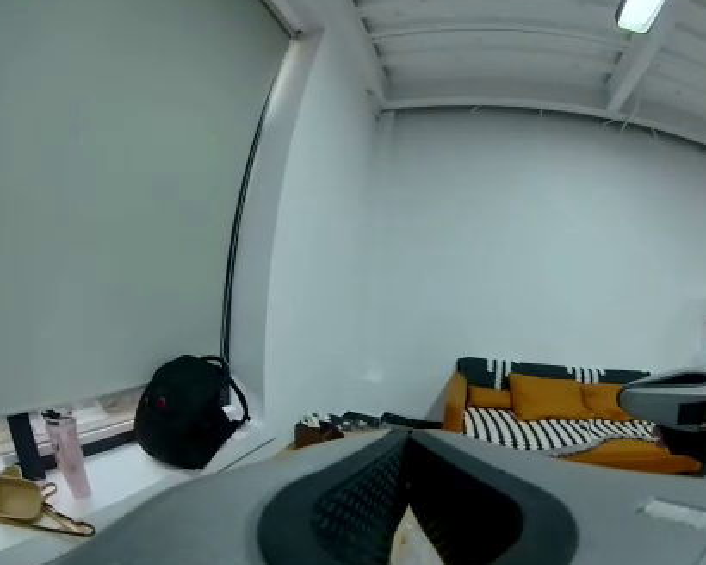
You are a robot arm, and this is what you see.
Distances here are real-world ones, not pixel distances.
- Distance (point (297, 281), point (248, 450)): 0.83 m
- lens-to-point (443, 248) distance: 1.89 m
- point (314, 200) camera range: 1.43 m
- distance from camera to point (345, 290): 1.83 m
- point (297, 281) vs point (248, 450) closest: point (248, 450)
- point (272, 212) observed depth: 1.20 m
- point (290, 193) depth value: 1.25 m
